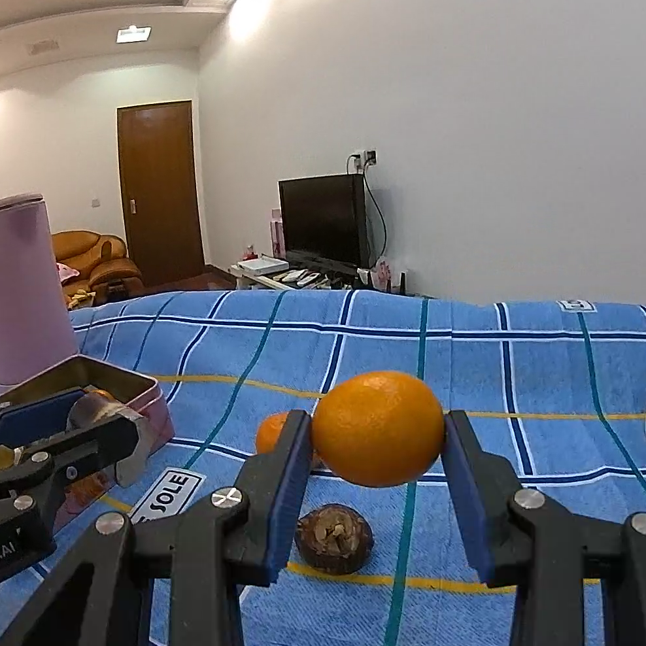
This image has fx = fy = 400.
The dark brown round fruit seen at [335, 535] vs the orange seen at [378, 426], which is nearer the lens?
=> the orange
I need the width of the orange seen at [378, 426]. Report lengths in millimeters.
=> 38 mm
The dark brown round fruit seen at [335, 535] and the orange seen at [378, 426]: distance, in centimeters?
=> 10.5 cm
